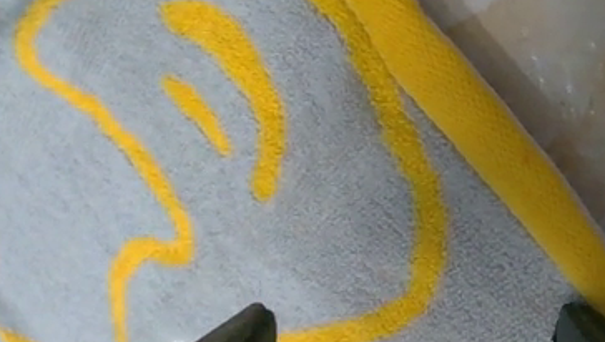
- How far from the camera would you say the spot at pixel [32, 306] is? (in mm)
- 288 mm
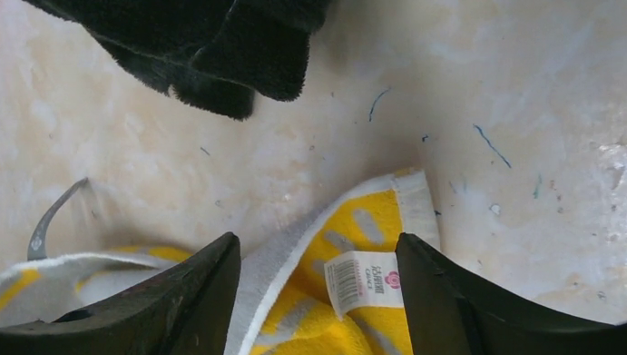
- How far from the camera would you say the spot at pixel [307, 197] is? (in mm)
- 207 mm
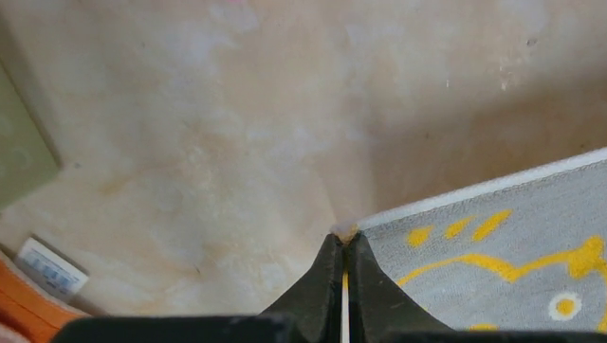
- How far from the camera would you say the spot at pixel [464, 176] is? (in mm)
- 198 mm
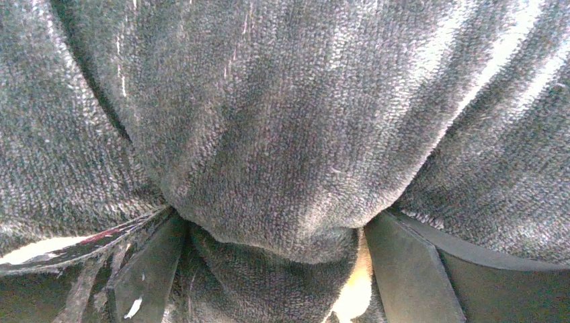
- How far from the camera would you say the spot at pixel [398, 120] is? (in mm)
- 86 mm
